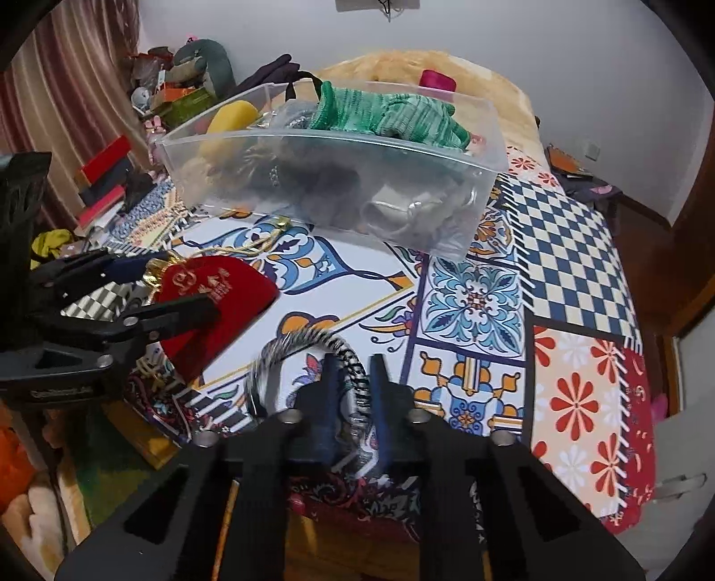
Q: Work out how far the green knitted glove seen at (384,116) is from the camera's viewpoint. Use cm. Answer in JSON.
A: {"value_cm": 13.4}
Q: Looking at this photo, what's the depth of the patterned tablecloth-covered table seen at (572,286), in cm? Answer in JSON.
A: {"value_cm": 15.2}
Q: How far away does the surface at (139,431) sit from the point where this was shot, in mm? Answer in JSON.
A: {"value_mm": 109}
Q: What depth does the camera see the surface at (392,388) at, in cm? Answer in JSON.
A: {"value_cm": 9.7}
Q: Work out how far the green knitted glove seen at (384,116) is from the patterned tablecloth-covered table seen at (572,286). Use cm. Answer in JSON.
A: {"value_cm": 17.1}
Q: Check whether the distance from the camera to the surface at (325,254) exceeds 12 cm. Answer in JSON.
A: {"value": true}
